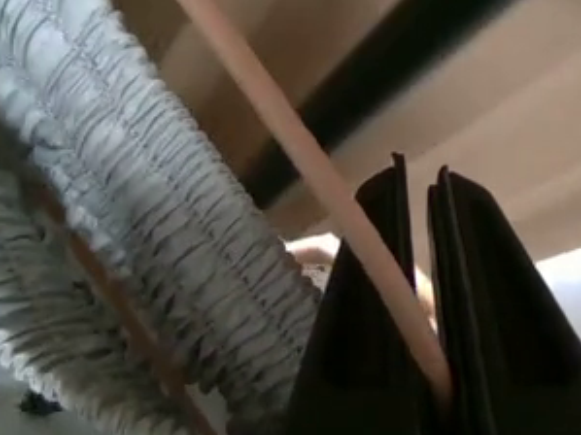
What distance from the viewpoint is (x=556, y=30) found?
60.3cm

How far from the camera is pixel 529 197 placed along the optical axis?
35.98 inches

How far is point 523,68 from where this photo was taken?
663 millimetres

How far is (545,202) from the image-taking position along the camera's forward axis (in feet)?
3.008

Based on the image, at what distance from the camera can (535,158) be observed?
2.683ft

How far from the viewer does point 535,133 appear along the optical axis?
76.4cm
